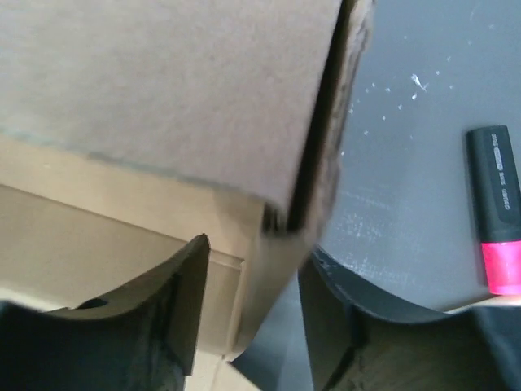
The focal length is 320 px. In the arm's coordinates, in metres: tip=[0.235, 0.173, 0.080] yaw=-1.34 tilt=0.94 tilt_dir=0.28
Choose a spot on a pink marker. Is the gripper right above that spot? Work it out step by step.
Pink marker: pixel (496, 193)
Going straight down, the gripper lands at: (260, 235)
Error right in the image ≈ 0.148 m
Error up in the image ≈ 0.028 m
Image right, in the arm's axes = (cos(yaw), sin(yaw)) = (cos(-1.34), sin(-1.34)) = (0.229, -0.973)
Image up, in the arm's axes = (-sin(yaw), cos(yaw)) = (0.973, 0.229)
Move = error right · image right + error up · image up = 0.148 · (0.229, -0.973) + 0.028 · (0.973, 0.229) = (0.061, -0.138) m
Goal = tip + move = (0.235, 0.173) + (0.061, -0.138) = (0.296, 0.035) m
Length of the move = √(0.061² + (-0.138)²) = 0.151 m
Lined up (within 0.02 m)? 0.151 ≥ 0.02, so no
